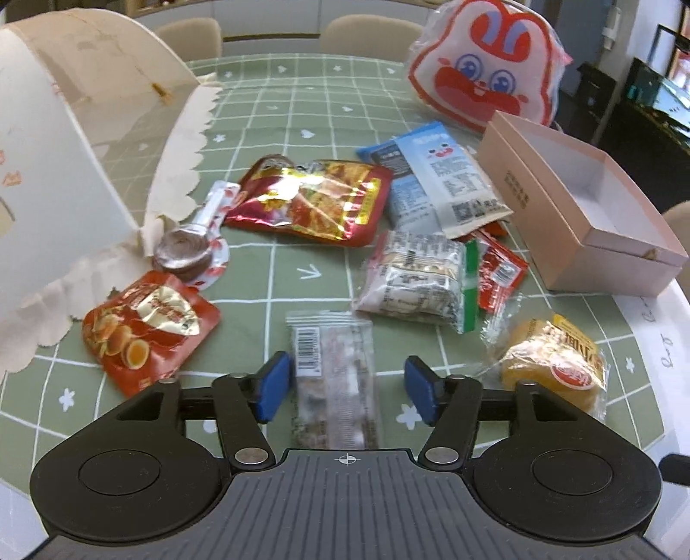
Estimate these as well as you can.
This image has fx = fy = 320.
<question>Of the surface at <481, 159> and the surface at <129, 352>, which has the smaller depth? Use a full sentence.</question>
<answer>Between the surface at <129, 352> and the surface at <481, 159>, the nearer to the camera turns out to be the surface at <129, 352>.</answer>
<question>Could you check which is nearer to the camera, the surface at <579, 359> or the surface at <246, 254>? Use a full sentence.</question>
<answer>In this photo, of the surface at <579, 359> and the surface at <246, 254>, the one closer to the camera is the surface at <579, 359>.</answer>
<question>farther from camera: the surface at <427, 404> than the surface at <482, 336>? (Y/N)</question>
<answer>N</answer>
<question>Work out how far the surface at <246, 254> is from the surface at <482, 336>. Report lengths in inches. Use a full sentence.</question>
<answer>The distance of the surface at <246, 254> from the surface at <482, 336> is about 6.4 inches.</answer>
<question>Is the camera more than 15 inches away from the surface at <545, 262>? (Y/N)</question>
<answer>N</answer>
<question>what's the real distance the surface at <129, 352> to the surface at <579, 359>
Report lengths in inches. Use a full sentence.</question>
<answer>In the real scene, the surface at <129, 352> and the surface at <579, 359> are separated by 9.4 inches, point to point.</answer>
